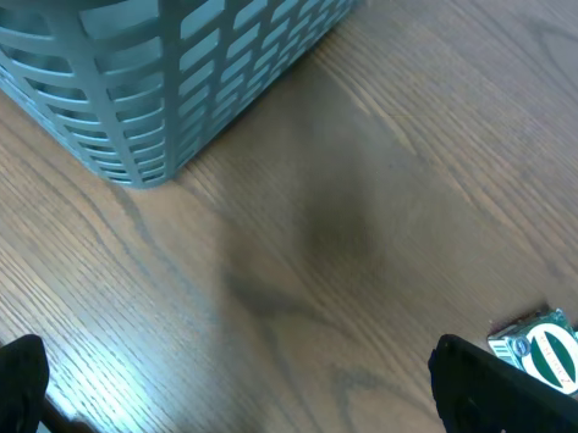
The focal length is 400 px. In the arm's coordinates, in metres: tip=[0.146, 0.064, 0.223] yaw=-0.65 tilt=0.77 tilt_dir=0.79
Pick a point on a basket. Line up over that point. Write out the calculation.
Basket: at (131, 73)
Going straight down, the gripper lands at: (195, 349)
Gap right in the image ≈ -0.040 m
Gap up in the image ≈ 0.113 m
Image right, in the arm's axes = (cos(yaw), sin(yaw)) = (cos(-0.65), sin(-0.65)) = (0.796, -0.605)
Image up, in the arm's axes = (-sin(yaw), cos(yaw)) = (0.605, 0.796)
Move = gap right · image right + gap up · image up = -0.040 · (0.796, -0.605) + 0.113 · (0.605, 0.796) = (0.037, 0.114) m
Goal = tip + move = (0.146, 0.064) + (0.037, 0.114) = (0.183, 0.178) m
Distance to move = √(0.037² + 0.114²) = 0.120 m
Already lined up (within 0.02 m)? 0.120 ≥ 0.02, so no
